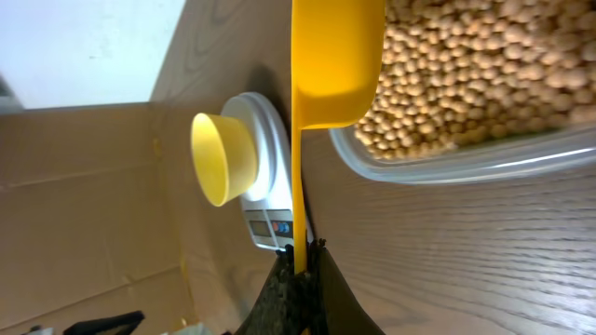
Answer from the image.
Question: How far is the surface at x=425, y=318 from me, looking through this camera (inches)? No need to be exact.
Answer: Roughly 10 inches from the viewpoint.

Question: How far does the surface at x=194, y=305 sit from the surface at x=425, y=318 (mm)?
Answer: Approximately 1003 millimeters.

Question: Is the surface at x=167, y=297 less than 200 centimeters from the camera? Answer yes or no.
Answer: Yes.

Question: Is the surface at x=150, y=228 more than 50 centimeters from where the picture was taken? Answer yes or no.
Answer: Yes.

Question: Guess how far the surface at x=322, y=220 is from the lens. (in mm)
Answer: It's 346 millimeters away.

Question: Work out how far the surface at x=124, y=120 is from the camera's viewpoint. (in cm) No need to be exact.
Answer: It's roughly 104 centimeters from the lens.

